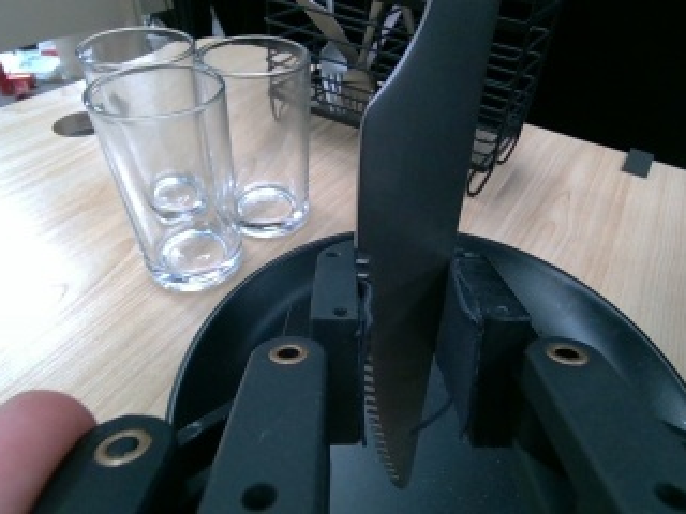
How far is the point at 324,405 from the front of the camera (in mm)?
62

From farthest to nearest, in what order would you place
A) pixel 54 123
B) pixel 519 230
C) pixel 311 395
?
pixel 54 123 → pixel 519 230 → pixel 311 395

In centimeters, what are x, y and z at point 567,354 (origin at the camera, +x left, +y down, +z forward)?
(-3.5, 1.5, 7.2)

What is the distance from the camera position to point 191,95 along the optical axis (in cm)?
24.9

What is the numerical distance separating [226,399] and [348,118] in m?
0.26

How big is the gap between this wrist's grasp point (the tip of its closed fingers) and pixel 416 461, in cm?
11.5

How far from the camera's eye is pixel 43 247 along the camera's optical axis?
0.30m

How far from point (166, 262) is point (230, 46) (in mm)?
133

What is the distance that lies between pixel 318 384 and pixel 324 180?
1.014 ft

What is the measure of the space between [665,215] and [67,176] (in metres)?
0.46

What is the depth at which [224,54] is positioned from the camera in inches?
10.86

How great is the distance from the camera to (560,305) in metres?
0.23

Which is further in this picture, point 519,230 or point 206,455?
point 519,230

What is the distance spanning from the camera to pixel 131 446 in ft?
0.20

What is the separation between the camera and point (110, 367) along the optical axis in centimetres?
23.3

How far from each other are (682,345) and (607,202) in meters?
0.14

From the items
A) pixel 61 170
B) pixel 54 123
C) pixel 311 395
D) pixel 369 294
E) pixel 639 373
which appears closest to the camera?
pixel 311 395

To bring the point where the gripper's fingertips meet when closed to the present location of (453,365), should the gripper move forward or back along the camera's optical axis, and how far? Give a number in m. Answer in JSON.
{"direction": "back", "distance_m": 0.023}

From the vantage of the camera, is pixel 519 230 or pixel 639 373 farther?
pixel 519 230

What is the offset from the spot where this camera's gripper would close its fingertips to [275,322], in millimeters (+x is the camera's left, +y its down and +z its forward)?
(46, 25, 116)

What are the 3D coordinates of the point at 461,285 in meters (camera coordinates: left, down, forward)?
(-0.023, 0.006, 0.089)

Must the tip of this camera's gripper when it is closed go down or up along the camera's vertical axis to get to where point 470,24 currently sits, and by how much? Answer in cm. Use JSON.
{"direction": "up", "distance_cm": 4.6}

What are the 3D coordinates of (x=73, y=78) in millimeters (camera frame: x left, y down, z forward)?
(1180, -787, 2065)

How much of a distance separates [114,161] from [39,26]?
165.9cm

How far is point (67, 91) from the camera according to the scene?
0.47m

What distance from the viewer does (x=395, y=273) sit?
9.4cm

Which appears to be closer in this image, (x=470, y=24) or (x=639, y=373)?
(x=470, y=24)
